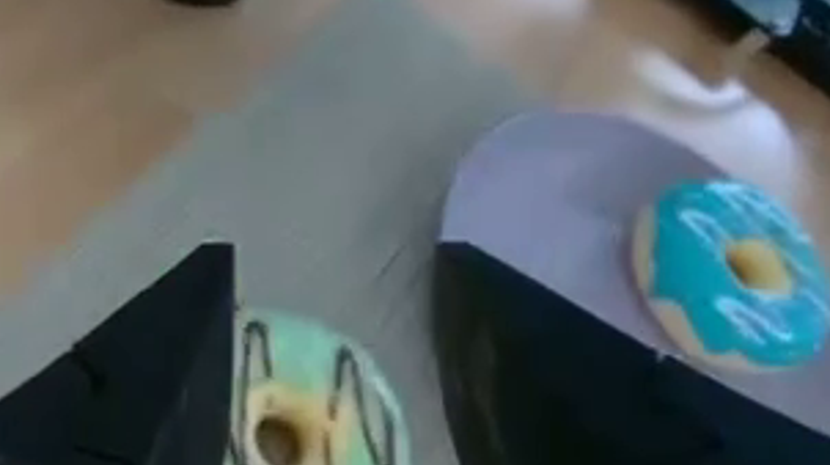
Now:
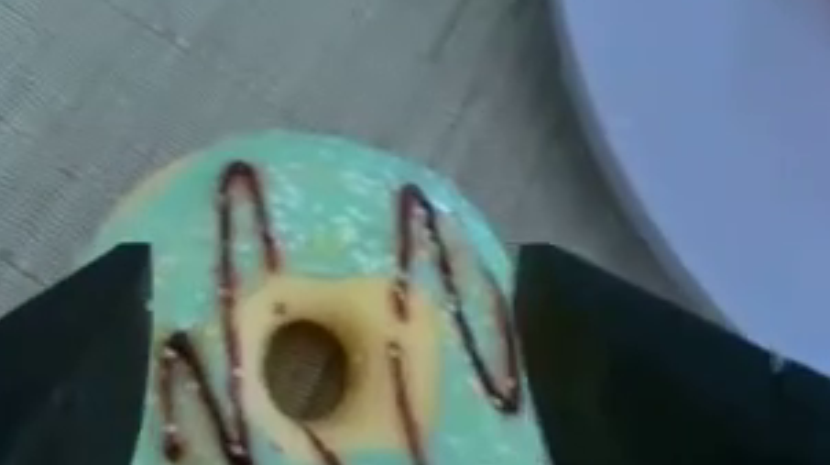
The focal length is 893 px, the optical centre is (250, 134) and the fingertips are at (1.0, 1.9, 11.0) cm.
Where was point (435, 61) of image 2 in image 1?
[371, 290]
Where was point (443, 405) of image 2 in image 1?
out of view
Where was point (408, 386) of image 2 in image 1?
[332, 454]
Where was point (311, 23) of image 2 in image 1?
[300, 257]
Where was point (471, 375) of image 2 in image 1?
[367, 453]
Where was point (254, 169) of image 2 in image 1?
[263, 325]
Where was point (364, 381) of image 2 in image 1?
[309, 450]
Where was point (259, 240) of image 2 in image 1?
[263, 362]
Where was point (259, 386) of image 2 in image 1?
[253, 446]
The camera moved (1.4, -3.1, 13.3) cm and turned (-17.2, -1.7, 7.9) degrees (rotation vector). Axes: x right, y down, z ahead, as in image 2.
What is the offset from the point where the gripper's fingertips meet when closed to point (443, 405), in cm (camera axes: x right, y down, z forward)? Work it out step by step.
Same point in image 1: out of view, so can't triangulate
Estimated depth ≈ 13.9 cm
Right of the camera = (x - centre x) * depth / focal length = (443 - 250) * 13.9 / 893 = 3.0 cm
Down from the camera = (y - centre y) * depth / focal length = (405 - 134) * 13.9 / 893 = 4.2 cm
Offset = (right, down, depth) - fingertips = (3.0, 4.2, 13.9) - (1.0, 1.9, 11.0) = (2.0, 2.3, 2.9) cm
Between the fingers? no
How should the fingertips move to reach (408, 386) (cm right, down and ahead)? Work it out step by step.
Same point in image 1: (332, 454)
Lens distortion: small
Corrected for the turn = (332, 454) rotated by (17.2, 1.7, -7.9) degrees = (377, 160)
Disparity in y = 160 - 386 = -226 px
Pixels from centre = 160 - 134 = 26 px
Depth = (focal length * move down - pixels from centre * move ahead) / disparity = (893 * (-3.1) - 26 * 13.3) / (-226) = (-2768.3 - 345.8) / (-226) = -3114.1 / (-226) = 13.8 cm
Right of the camera = (x - centre x) * depth / focal length = (408 - 250) * 13.8 / 893 = 2.4 cm
Down from the camera = (y - centre y) * depth / focal length = (386 - 134) * 13.8 / 893 = 3.9 cm
Offset = (right, down, depth) - fingertips = (2.4, 3.9, 13.8) - (1.0, 1.9, 11.0) = (1.4, 2.0, 2.8) cm
Between the fingers? no
